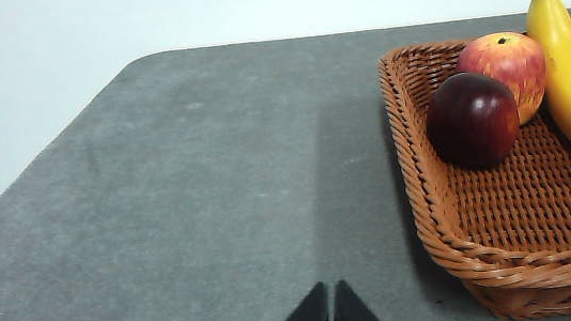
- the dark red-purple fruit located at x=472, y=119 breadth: 6.1 centimetres
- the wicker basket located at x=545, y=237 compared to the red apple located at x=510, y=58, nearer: the wicker basket
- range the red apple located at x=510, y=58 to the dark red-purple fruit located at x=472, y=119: 7.0 centimetres
